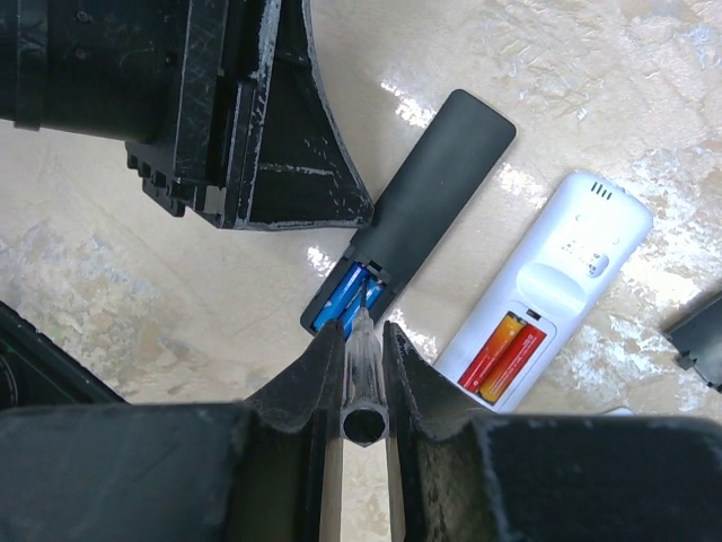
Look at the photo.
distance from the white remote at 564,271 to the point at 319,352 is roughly 14 cm
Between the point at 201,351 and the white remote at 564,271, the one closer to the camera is the white remote at 564,271.
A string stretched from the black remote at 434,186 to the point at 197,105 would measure 12 cm.
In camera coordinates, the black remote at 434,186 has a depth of 22 cm.
